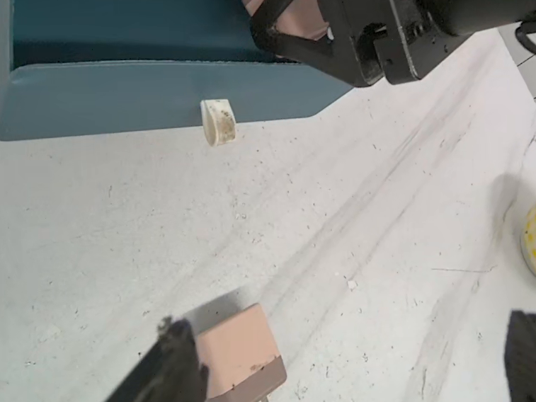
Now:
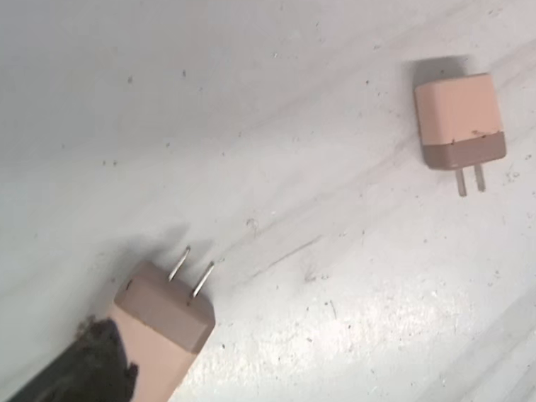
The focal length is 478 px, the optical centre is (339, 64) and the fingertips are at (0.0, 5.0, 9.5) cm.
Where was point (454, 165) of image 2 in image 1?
out of view
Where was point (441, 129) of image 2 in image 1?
[219, 378]
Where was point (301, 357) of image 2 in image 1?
out of view
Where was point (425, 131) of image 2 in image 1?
[207, 384]
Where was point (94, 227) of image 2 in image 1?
out of view
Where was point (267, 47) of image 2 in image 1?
[21, 356]
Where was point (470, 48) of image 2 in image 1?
[241, 280]
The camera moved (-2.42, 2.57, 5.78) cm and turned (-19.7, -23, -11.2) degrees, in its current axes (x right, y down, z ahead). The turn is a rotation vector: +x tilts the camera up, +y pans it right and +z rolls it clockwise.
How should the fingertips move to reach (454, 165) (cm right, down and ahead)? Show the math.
In image 1: out of view, so can't triangulate
Depth by eye ≈ 25.2 cm
Right of the camera ≈ 6.0 cm
Down from the camera ≈ 5.0 cm
From the fingertips = (right, down, depth) − fingertips = (6.0, 5.0, 25.2) − (0.0, 5.0, 9.5) = (6.0, 0.0, 15.7) cm
Between the fingers? no
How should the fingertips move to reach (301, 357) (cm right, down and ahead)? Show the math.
In image 1: out of view, so can't triangulate
Depth by eye ≈ 24.0 cm
Right of the camera ≈ -1.9 cm
Down from the camera ≈ 13.8 cm
From the fingertips = (right, down, depth) − fingertips = (-1.9, 13.8, 24.0) − (0.0, 5.0, 9.5) = (-1.9, 8.8, 14.5) cm
Between the fingers? no
